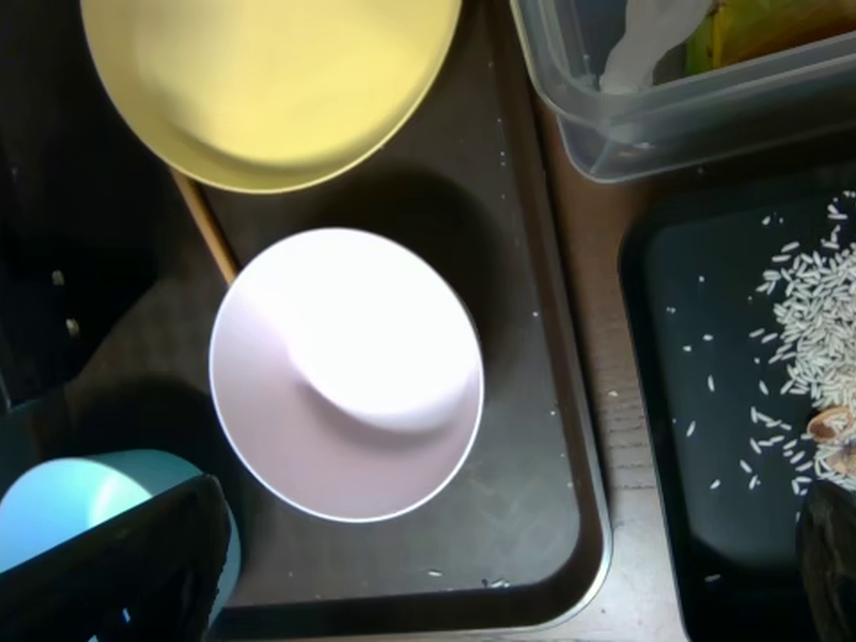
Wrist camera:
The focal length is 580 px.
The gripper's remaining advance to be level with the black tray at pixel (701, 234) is 16.3 centimetres.
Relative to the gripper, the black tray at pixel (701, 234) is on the right.
